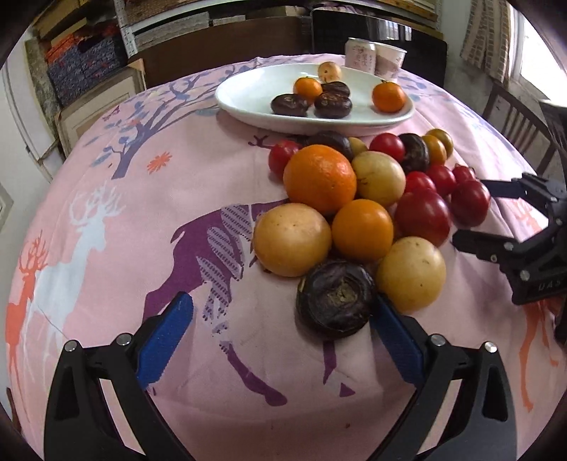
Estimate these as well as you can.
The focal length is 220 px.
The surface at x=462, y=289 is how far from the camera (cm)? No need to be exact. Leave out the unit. 11
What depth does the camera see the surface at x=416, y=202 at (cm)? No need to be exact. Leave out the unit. 11
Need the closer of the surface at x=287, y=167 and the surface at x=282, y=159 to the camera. surface at x=287, y=167
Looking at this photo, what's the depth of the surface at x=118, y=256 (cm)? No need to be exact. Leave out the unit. 14
